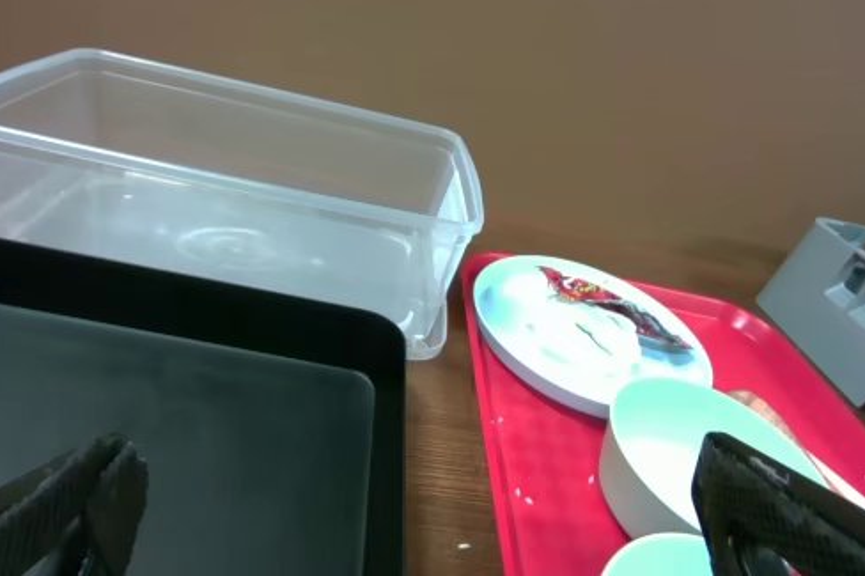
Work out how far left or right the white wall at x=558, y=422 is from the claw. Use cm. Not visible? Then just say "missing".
missing

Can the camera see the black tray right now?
Yes

